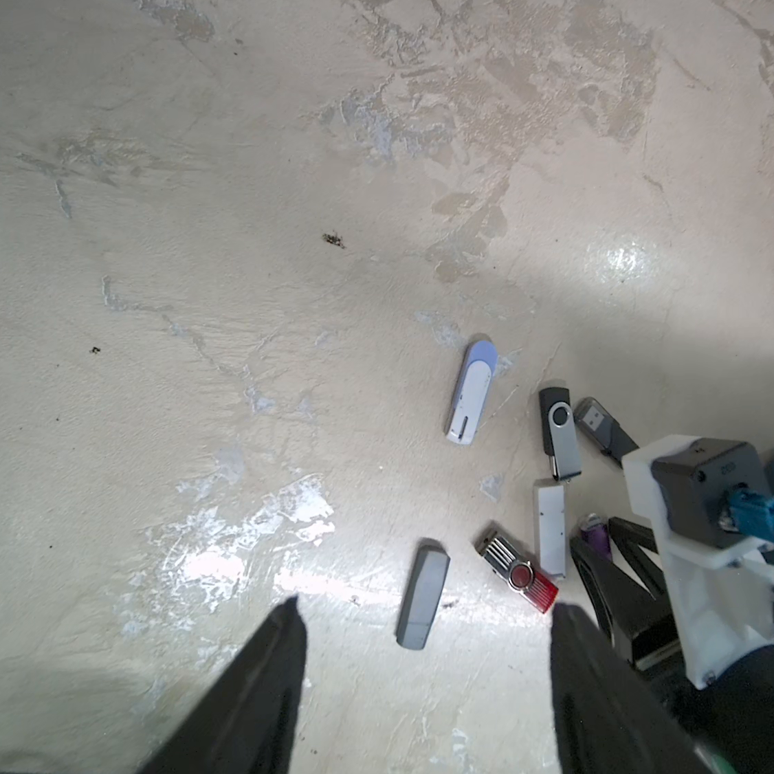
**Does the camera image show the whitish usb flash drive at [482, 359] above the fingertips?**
yes

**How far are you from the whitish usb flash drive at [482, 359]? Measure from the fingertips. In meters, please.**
0.193

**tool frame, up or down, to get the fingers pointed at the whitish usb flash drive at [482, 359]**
down

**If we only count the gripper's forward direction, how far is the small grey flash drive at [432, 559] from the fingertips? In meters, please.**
0.131

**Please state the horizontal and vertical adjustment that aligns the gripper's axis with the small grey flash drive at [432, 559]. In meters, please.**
left: 0.004 and down: 0.127

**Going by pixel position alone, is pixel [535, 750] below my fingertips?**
yes

